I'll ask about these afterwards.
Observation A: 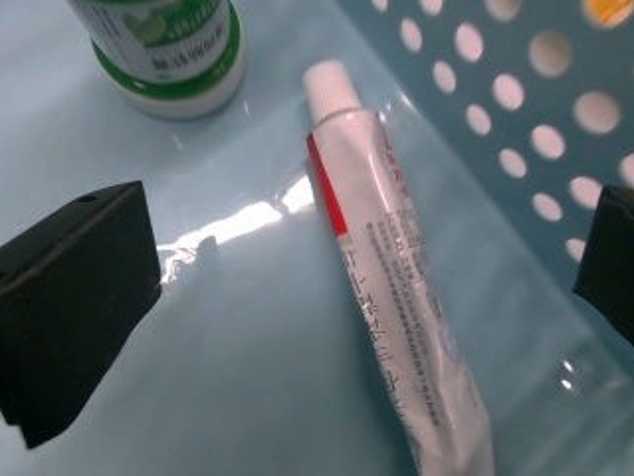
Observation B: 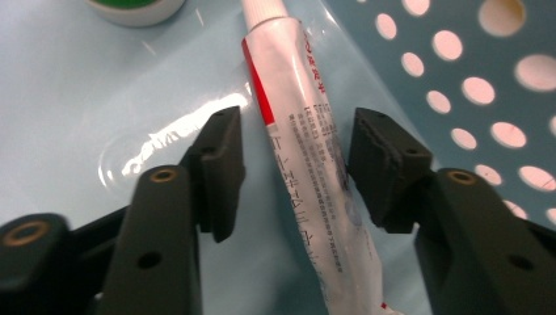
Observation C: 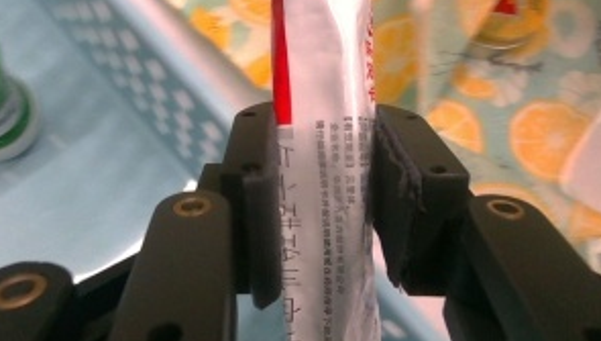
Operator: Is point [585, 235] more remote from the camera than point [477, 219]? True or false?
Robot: True
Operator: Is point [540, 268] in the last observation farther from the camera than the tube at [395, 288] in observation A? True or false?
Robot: False
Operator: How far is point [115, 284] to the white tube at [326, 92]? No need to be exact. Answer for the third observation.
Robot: About 2 inches
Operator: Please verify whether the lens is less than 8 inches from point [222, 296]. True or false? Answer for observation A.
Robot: True
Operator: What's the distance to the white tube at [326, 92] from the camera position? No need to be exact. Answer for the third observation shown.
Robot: About 3 inches
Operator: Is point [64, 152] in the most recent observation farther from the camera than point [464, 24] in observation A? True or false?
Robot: True
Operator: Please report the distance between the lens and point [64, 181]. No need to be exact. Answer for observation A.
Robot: About 5 inches
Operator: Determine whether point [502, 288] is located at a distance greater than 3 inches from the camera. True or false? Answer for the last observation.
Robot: False
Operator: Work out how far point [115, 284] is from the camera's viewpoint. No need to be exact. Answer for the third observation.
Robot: About 3 inches
